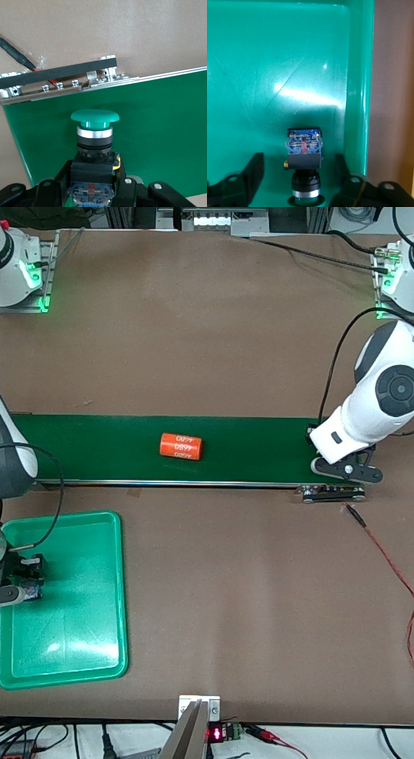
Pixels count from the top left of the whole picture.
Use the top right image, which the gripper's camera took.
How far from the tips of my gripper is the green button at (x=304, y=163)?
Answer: 1.1 cm.
